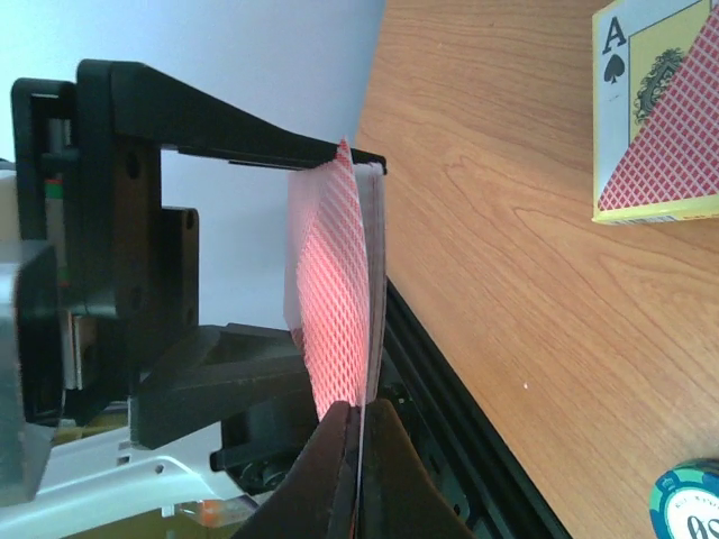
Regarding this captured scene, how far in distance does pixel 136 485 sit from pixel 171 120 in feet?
0.867

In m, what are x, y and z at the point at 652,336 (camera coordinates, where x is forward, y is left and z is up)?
(0.182, -0.122, -0.028)

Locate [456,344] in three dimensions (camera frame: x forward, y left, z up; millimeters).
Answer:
(309, -68, -53)

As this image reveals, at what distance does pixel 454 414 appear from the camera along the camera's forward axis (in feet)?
1.048

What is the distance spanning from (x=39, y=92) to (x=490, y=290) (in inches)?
9.47

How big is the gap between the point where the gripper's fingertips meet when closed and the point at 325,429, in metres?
0.023

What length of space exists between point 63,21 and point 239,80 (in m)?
0.163

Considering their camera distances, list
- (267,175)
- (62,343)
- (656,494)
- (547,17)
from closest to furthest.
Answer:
(62,343)
(656,494)
(547,17)
(267,175)

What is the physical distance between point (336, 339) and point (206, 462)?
21.8cm

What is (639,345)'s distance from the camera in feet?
0.612

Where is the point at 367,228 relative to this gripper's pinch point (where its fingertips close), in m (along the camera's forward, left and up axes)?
(0.018, -0.001, 0.044)

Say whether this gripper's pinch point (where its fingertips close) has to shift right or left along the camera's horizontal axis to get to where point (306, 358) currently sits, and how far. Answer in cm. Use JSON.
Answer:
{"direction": "left", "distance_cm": 1.9}

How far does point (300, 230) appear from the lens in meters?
0.144

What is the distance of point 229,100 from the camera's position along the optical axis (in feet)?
1.585

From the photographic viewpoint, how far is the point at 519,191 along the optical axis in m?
0.256

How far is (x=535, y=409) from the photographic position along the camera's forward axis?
240 mm

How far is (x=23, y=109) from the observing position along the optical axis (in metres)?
0.113

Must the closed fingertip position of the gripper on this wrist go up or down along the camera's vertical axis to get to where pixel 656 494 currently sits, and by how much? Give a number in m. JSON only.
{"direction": "down", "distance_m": 0.050}

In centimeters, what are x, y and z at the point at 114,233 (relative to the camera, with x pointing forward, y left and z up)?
(11.9, 6.7, 1.0)

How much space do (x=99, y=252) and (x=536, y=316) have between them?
21.0cm

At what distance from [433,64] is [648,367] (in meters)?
0.271

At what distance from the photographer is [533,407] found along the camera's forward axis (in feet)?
0.794

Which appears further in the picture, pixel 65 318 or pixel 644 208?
pixel 644 208

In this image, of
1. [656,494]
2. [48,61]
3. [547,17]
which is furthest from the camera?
[48,61]

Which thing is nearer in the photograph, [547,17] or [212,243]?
[547,17]

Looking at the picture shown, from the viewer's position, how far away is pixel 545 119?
239mm

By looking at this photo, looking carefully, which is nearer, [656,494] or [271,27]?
[656,494]
